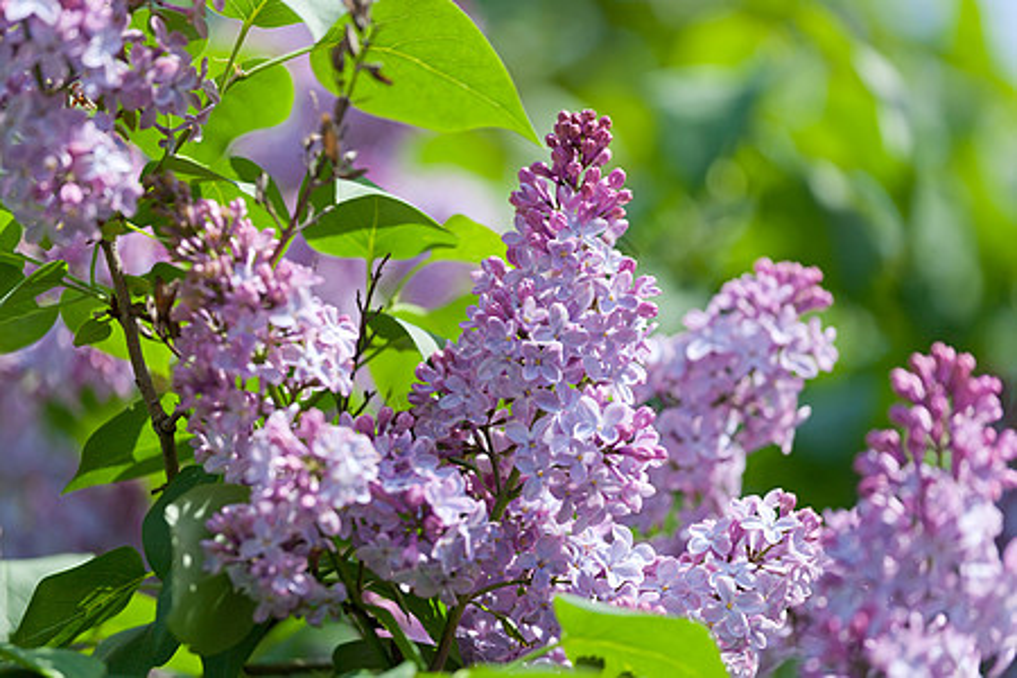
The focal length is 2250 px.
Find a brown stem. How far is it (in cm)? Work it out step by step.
Location: (138, 362)
Opposite edges: (105, 240), (175, 475)
Size in the image = √((175 - 105)² + (475 - 240)²) = 245 px
Real size ≈ 7.8 cm
Depth = focal length · real size / size in the image = 2250 · 7.8 / 245 = 71.6 cm
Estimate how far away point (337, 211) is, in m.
0.757
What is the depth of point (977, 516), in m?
0.634
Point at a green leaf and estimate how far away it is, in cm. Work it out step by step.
Location: (200, 588)
Opposite edges: (195, 489), (213, 654)
Size in the image = √((213 - 195)² + (654 - 489)²) = 166 px
Real size ≈ 4.8 cm
Depth = focal length · real size / size in the image = 2250 · 4.8 / 166 = 65.1 cm
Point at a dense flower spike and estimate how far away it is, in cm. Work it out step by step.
Location: (527, 414)
Opposite edges: (468, 654), (604, 120)
Size in the image = √((604 - 468)² + (654 - 120)²) = 551 px
Real size ≈ 16.5 cm
Depth = focal length · real size / size in the image = 2250 · 16.5 / 551 = 67.4 cm
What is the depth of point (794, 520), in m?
0.708
